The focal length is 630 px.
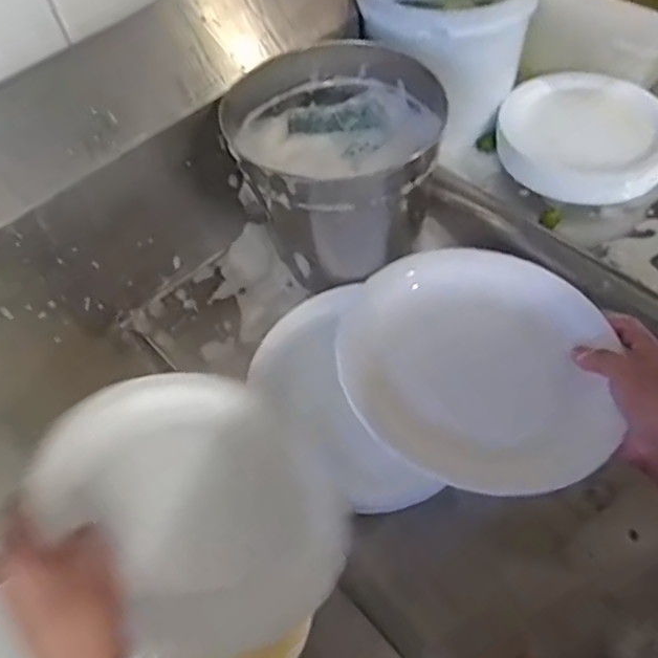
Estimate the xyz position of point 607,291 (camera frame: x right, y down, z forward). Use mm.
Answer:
(272, -36, 608)

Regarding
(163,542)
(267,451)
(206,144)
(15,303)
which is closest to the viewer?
(163,542)

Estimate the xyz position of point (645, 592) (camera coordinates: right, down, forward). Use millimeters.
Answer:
(255, 212, 507)

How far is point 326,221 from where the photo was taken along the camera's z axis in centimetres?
60.9

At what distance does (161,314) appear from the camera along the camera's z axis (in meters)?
0.708

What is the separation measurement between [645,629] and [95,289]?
0.581 m

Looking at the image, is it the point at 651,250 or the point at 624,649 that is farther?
the point at 651,250

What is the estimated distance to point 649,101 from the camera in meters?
0.679

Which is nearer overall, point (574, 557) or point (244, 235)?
point (574, 557)

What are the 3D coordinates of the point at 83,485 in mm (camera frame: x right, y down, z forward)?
(-173, 110, 453)

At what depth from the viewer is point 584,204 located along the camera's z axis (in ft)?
2.217

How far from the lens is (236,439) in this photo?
518 mm

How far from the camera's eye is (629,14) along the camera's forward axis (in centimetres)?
65.9

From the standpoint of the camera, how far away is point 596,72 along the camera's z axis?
2.396 ft

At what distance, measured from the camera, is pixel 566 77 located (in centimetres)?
73.7

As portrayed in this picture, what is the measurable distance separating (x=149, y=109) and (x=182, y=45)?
0.069 metres

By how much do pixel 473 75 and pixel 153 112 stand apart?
13.42 inches

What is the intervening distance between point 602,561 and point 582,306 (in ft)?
0.697

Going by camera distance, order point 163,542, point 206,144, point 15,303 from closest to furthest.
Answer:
point 163,542, point 15,303, point 206,144

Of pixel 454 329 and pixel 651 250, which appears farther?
pixel 651 250

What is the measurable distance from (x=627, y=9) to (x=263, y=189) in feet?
1.441

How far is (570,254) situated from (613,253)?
0.050 metres

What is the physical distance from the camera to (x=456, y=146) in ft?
2.458
